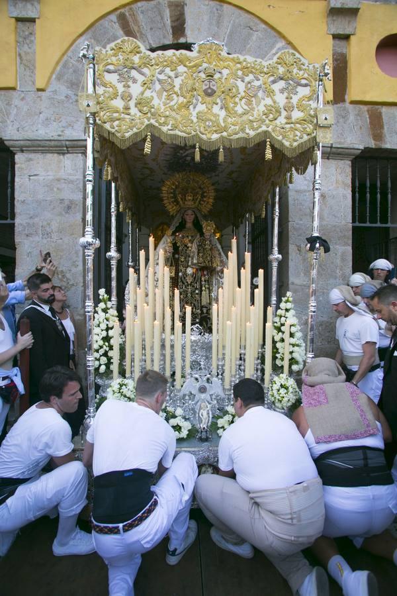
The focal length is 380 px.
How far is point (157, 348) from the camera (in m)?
3.020
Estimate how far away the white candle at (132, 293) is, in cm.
313.9
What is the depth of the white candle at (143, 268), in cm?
315.8
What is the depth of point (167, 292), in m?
3.260
